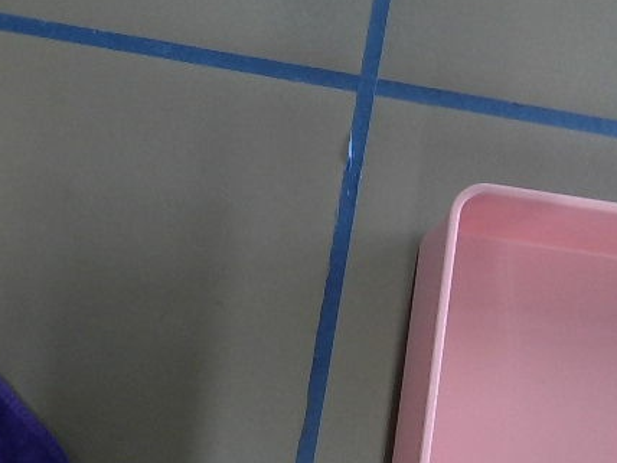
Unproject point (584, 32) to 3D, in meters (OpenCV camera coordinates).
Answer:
(0.165, -0.119, 0.401)

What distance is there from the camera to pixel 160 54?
1.277 ft

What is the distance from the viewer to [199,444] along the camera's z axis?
0.372 metres

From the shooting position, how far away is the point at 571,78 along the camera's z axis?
39.8 centimetres

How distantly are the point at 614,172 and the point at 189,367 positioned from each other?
0.272 metres

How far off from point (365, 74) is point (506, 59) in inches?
3.33

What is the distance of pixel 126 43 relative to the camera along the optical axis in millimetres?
389

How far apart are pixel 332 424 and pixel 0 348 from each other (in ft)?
0.629

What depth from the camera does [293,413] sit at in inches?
14.78

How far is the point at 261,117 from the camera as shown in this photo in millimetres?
389

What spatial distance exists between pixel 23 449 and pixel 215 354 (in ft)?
0.381

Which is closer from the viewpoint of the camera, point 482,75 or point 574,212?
point 574,212

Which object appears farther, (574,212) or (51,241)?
(51,241)

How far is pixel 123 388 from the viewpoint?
37.3 cm

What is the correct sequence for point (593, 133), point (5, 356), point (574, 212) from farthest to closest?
1. point (593, 133)
2. point (5, 356)
3. point (574, 212)

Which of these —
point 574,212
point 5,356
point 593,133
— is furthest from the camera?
point 593,133

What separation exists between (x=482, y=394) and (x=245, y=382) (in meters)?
0.134

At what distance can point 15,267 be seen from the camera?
0.376 metres

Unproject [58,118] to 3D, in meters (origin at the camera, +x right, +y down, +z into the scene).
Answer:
(-0.144, -0.065, 0.384)

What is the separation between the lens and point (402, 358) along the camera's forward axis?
0.380m

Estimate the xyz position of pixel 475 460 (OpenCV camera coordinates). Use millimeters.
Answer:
(94, 129, 374)

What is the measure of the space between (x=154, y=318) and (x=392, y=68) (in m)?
0.200

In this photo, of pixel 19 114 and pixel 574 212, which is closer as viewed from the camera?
pixel 574 212
